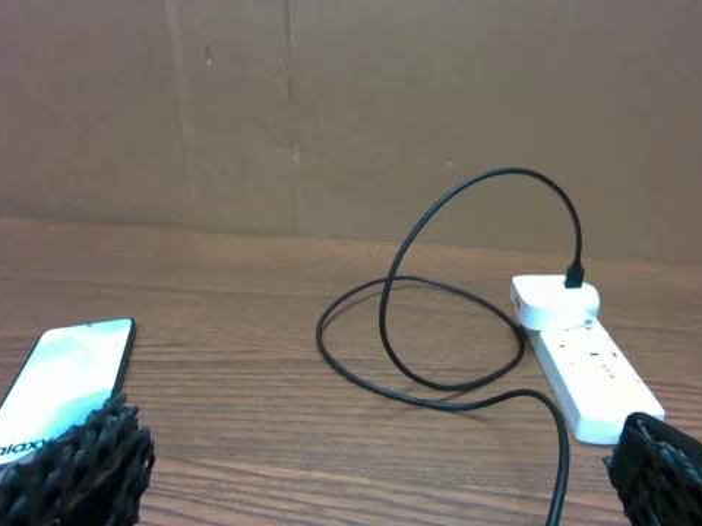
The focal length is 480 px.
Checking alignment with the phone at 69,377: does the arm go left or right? Left.
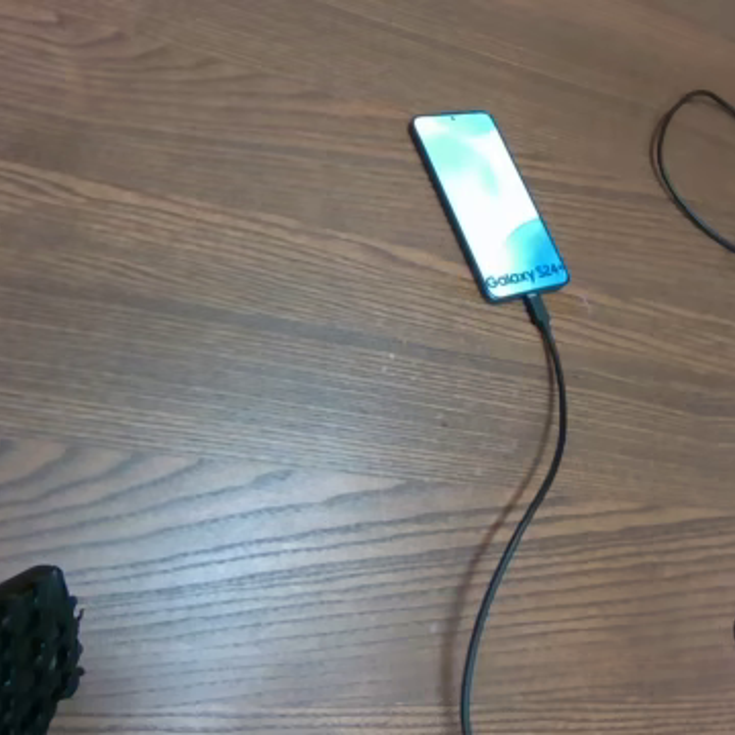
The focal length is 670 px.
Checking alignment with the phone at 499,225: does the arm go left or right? Right.
